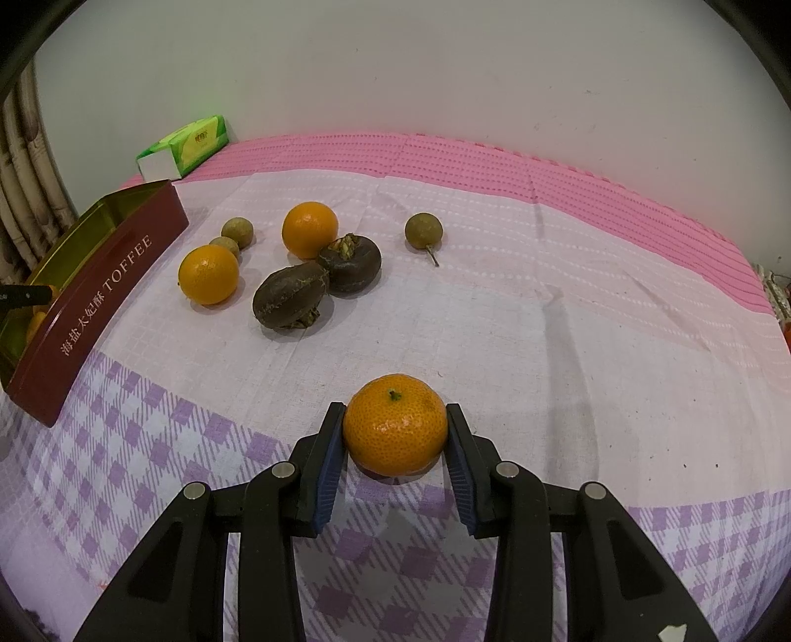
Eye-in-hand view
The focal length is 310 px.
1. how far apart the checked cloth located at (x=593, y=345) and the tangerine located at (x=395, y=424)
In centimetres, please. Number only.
12.7
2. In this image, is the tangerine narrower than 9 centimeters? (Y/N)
Y.
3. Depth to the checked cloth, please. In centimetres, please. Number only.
14.8
